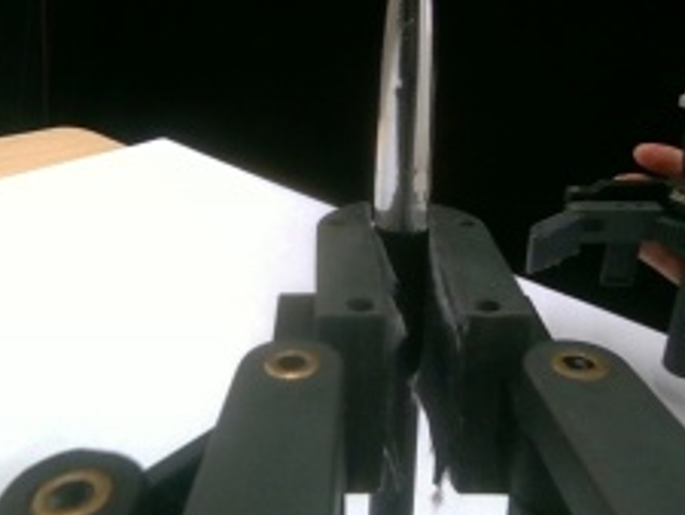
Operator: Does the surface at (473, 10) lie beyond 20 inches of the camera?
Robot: Yes
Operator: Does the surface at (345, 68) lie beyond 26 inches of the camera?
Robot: Yes
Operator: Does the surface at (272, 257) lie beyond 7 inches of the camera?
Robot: Yes
